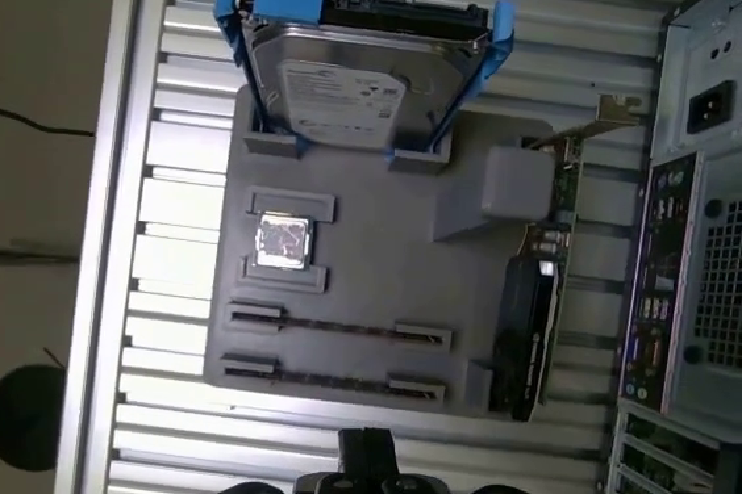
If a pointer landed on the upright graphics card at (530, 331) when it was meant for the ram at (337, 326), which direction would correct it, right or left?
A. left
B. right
A. left

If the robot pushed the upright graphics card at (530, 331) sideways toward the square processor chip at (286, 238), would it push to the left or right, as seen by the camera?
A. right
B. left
B. left

